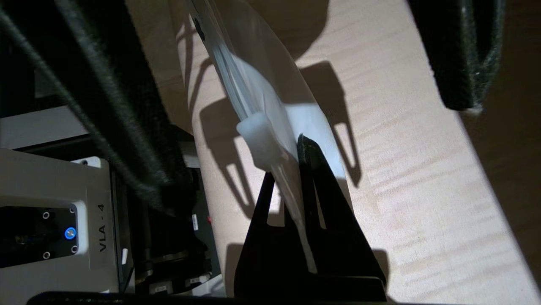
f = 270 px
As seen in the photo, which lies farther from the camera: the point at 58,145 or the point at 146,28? point at 146,28
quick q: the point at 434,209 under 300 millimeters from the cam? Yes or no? Yes
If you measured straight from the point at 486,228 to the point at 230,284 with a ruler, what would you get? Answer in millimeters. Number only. 186
